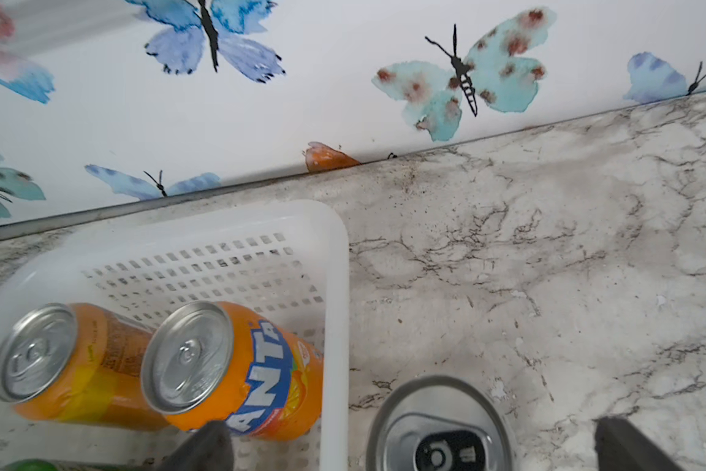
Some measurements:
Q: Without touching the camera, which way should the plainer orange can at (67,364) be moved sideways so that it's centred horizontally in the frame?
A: Right
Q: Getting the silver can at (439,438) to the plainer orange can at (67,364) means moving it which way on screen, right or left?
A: Left
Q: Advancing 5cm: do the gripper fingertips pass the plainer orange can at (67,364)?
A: No
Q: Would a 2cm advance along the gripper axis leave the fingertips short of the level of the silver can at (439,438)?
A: Yes
